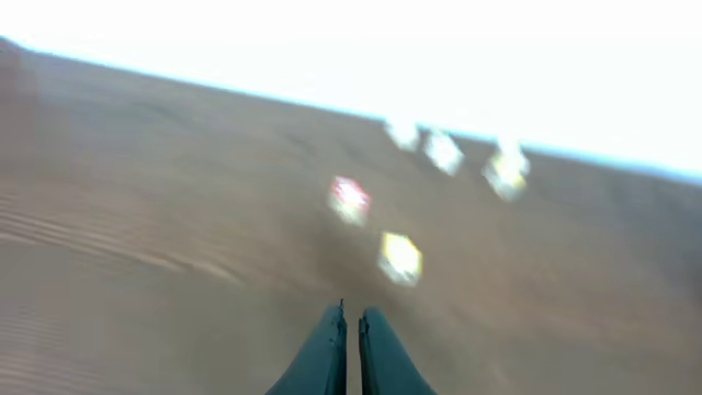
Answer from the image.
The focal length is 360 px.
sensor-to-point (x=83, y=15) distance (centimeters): 54.8
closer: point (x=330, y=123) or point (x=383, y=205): point (x=383, y=205)
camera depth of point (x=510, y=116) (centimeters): 59.7
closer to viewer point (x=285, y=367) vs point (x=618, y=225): point (x=285, y=367)
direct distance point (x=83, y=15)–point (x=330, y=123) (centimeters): 41.6
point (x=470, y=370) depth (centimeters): 36.1
